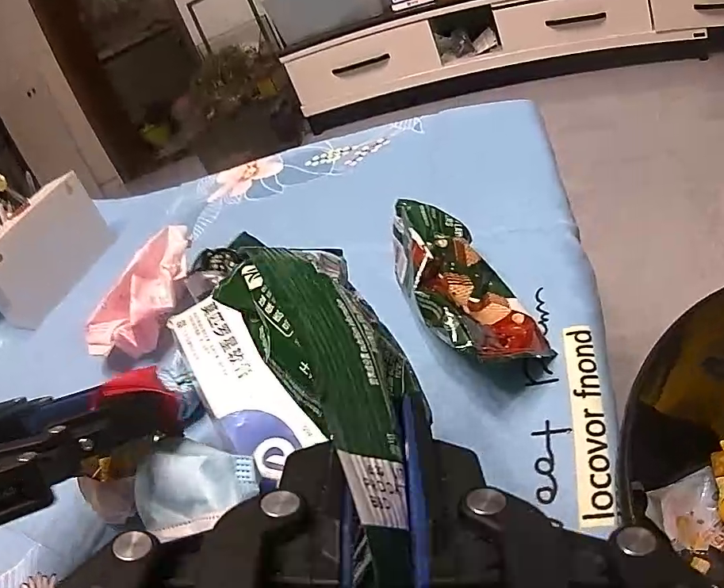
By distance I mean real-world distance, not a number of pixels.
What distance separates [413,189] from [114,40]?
11.346ft

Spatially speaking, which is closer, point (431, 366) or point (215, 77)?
point (431, 366)

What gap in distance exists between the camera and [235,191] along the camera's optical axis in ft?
1.869

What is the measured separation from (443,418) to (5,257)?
0.542 m

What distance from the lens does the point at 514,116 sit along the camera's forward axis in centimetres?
45.4

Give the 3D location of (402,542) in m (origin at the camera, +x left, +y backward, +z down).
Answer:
(-0.007, -0.087, 0.049)

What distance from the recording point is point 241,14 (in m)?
1.933

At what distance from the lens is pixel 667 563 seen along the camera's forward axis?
58 mm

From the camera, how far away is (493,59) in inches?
63.84

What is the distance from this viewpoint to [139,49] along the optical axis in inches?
117.94

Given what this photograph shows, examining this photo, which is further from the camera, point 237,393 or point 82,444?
point 237,393

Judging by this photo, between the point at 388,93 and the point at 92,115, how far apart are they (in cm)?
189.9

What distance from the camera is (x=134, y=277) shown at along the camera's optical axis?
36.2 centimetres

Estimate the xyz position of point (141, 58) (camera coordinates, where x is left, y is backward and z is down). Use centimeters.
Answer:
(162.8, -301.0, -170.4)

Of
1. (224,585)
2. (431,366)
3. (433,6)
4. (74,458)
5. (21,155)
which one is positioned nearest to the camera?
(224,585)

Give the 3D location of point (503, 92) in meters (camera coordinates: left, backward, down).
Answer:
(-0.527, -1.671, -0.758)

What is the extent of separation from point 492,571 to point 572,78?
189.5cm

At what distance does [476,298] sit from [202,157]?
1.848 metres

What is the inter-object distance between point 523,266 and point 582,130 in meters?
1.223

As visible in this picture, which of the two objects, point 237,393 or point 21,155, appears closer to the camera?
point 237,393

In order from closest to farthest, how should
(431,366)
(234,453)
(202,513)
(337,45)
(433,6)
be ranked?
1. (202,513)
2. (234,453)
3. (431,366)
4. (433,6)
5. (337,45)

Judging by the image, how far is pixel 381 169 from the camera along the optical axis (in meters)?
0.464

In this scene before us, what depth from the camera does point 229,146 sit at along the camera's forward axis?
180.3cm
